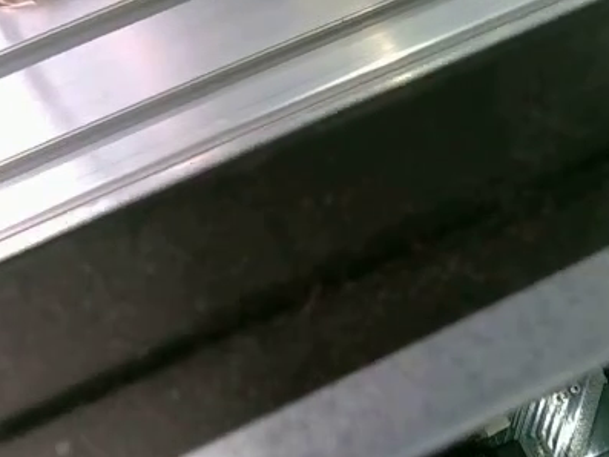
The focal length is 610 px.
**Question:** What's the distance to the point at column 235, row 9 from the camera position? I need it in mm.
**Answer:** 226 mm

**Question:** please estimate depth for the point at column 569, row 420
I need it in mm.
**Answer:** 172 mm

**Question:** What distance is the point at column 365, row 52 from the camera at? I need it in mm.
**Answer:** 221 mm

